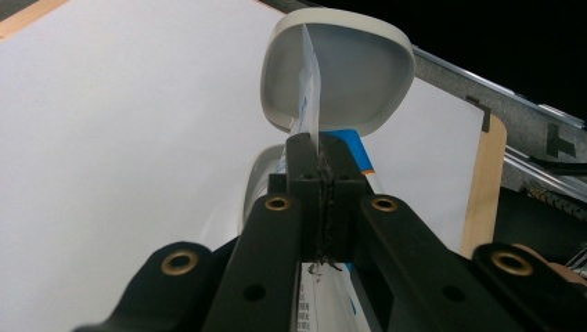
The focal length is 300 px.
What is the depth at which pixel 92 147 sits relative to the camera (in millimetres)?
270

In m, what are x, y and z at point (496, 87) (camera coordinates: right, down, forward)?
(0.936, -0.363, 1.377)

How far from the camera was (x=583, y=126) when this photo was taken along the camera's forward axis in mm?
1402

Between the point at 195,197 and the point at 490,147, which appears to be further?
the point at 490,147

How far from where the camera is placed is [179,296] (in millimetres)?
53

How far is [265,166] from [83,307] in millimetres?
169

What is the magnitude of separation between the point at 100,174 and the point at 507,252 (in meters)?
0.290

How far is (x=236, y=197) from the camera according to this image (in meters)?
0.272

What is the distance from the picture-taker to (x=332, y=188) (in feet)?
0.291

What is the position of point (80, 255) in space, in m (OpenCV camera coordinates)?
(-0.163, 0.068, 0.228)

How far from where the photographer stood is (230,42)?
36.2cm

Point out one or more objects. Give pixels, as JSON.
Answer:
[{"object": "pouch", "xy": [309, 83]}]

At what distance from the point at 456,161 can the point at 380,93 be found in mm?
233

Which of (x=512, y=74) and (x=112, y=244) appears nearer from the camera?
(x=112, y=244)

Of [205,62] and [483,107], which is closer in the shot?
[205,62]

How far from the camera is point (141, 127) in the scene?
287mm

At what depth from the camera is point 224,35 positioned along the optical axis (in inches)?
14.38

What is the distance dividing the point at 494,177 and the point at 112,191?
0.402 metres
